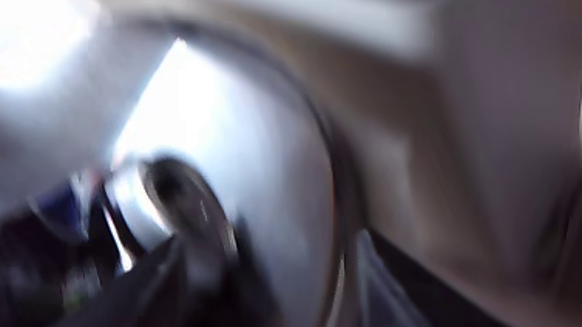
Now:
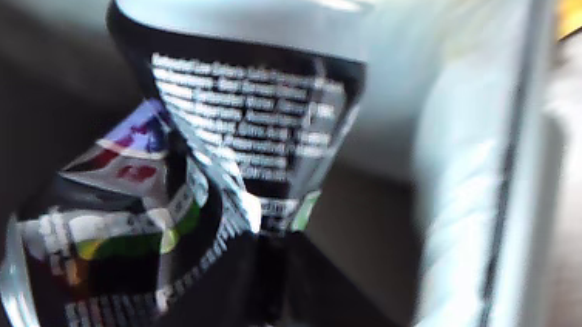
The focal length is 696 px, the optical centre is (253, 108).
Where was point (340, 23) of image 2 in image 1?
out of view
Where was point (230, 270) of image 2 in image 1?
on the gripper
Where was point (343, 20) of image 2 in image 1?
out of view
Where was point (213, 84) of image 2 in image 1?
out of view
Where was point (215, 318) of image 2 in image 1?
on the gripper
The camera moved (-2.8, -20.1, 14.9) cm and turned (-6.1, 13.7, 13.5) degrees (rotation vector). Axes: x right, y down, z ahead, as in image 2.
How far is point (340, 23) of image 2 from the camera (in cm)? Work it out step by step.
In image 1: out of view, so can't triangulate
Estimated depth: about 12.7 cm
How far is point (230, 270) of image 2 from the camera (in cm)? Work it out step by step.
In image 1: it moves with the camera, so can't triangulate
Estimated depth: about 11.3 cm
